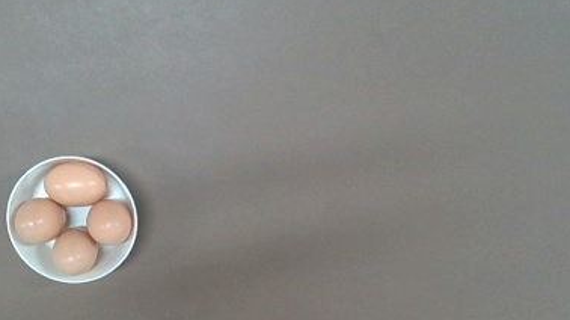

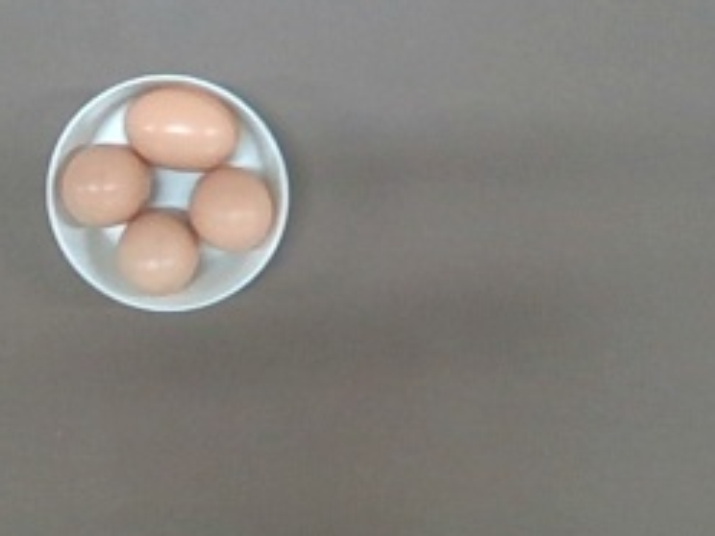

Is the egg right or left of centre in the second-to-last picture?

left

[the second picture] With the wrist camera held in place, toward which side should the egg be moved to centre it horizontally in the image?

right

